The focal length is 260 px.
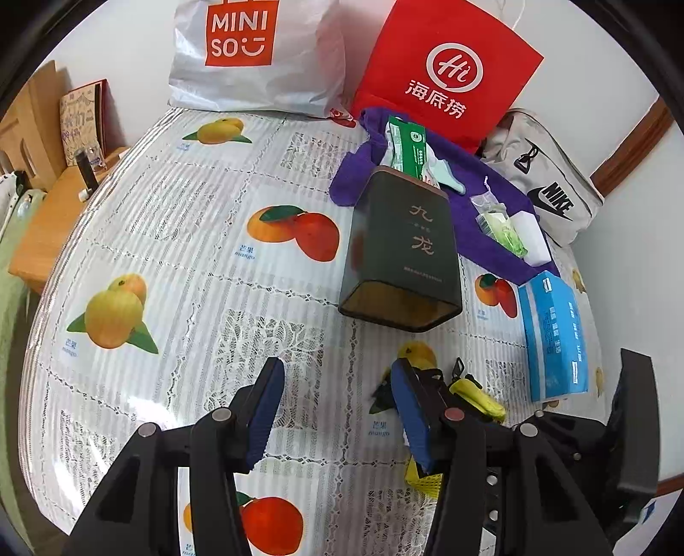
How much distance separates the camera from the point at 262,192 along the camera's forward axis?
23.3 cm

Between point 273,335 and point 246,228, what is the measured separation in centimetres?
9.7

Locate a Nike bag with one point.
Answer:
(551, 184)

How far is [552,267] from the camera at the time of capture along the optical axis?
12.14 inches

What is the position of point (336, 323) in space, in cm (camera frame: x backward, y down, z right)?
(-20.4, 2.1, -0.1)

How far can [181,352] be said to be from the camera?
15.8 centimetres

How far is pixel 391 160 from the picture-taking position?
0.275 metres

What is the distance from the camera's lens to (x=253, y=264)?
0.202 m

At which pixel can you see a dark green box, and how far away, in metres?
(404,252), 0.170 metres

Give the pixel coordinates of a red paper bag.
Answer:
[449, 72]

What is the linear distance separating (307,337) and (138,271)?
5.90 inches

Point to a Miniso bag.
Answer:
[252, 55]

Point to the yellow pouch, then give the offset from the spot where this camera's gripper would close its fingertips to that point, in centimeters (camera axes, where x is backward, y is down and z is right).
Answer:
[476,395], offset (-5.6, 4.7, 11.6)

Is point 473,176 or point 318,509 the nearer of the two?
point 318,509

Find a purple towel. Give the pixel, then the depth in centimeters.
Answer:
(474, 188), 35.8 centimeters

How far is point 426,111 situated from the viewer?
0.318 m

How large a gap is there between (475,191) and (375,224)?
291 millimetres

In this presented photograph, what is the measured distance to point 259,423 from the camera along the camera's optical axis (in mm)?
81

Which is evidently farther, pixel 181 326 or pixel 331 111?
pixel 331 111

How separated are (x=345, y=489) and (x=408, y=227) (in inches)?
7.70

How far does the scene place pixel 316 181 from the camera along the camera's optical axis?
0.261 m

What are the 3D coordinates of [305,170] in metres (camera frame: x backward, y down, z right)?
(-0.264, -0.140, -0.035)

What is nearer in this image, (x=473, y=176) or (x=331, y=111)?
(x=331, y=111)
